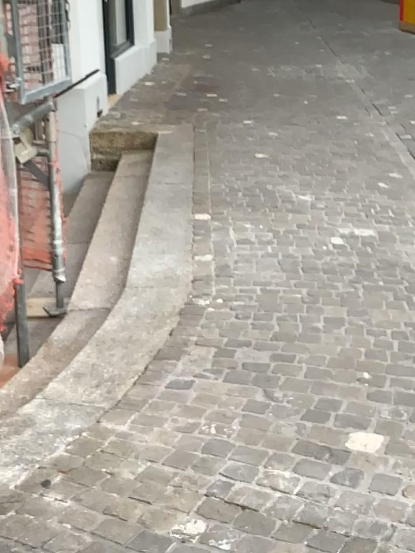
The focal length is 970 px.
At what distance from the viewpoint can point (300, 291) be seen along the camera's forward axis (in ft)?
14.2

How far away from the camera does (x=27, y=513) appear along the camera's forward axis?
2.73 m

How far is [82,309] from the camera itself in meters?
4.47

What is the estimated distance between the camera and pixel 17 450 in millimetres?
3076

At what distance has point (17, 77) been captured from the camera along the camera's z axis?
4.10 m

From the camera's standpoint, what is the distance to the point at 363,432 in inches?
123

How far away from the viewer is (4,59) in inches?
156

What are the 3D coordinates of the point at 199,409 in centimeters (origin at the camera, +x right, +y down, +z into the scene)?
(-2, 44, 329)

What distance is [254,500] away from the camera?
9.10 feet

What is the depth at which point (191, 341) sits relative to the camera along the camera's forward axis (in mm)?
3834
